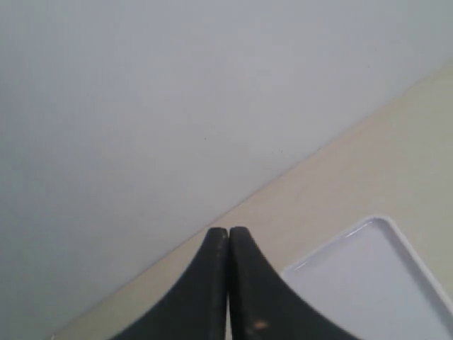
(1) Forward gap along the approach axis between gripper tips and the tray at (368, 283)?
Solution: 0.227 m
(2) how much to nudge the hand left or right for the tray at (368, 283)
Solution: right: 0.166 m
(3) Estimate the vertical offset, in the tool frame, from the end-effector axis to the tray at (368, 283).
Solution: down: 0.207 m
